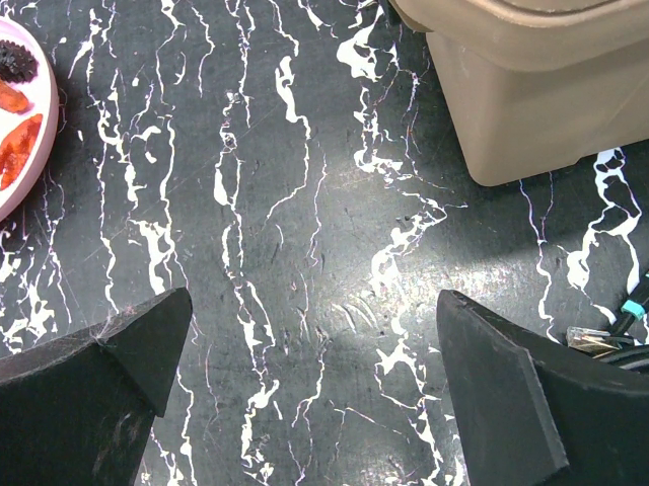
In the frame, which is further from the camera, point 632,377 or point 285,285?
point 285,285

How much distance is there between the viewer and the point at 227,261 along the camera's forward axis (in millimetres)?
289

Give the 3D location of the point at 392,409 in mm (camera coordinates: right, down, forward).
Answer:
(38, 93, 244)

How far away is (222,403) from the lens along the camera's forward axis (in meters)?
0.269

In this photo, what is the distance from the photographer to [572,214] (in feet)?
0.800

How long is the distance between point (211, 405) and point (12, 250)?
202 millimetres

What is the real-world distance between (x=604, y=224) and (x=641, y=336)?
6.2cm

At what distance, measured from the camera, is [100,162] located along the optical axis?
1.091 ft

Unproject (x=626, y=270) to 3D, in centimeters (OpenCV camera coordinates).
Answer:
(16.2, 1.5, 23.1)

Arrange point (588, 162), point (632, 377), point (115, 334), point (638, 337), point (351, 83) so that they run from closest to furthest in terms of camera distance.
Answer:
point (632, 377) < point (115, 334) < point (638, 337) < point (588, 162) < point (351, 83)

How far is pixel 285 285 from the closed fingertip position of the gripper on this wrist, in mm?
128

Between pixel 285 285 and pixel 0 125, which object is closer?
pixel 285 285

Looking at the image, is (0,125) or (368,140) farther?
(0,125)

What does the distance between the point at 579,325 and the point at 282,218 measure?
7.20 inches

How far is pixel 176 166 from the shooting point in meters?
0.315

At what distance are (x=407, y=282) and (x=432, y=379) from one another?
0.056 m

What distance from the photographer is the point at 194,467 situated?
0.264 m

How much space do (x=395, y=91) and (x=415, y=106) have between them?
1.7cm

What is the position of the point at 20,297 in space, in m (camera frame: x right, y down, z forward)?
(-0.222, 0.040, 0.323)

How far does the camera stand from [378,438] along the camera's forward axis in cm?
24.3

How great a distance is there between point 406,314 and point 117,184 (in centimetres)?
22.8

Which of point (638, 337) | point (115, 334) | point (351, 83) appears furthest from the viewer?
point (351, 83)

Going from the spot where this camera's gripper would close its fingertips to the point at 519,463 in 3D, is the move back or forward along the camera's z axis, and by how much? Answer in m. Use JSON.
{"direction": "back", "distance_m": 0.065}

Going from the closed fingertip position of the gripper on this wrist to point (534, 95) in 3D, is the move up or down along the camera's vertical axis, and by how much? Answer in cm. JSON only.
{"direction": "up", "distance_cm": 7.1}

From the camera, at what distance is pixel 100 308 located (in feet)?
0.998

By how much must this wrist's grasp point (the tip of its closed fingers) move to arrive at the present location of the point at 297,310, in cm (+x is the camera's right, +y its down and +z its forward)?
(-1.1, 2.2, 12.1)

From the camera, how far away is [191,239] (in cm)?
29.9
